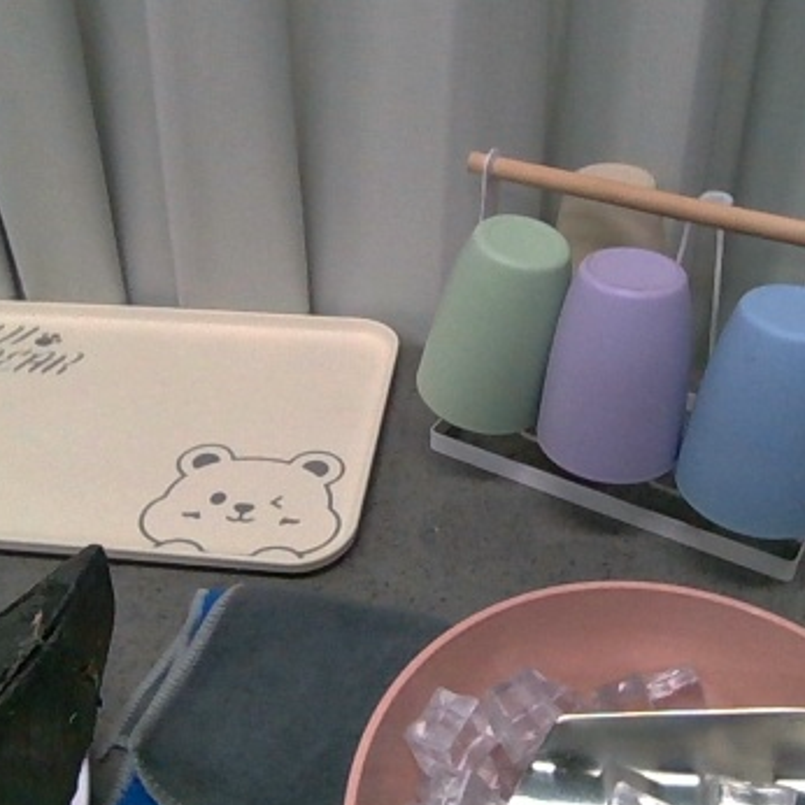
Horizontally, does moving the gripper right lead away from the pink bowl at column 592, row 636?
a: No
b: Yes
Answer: a
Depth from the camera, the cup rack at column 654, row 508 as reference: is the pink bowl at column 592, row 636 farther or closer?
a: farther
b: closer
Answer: b
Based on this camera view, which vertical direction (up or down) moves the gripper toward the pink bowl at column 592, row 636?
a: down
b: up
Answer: a
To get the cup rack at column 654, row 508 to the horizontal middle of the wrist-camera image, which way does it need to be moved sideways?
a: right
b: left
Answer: b
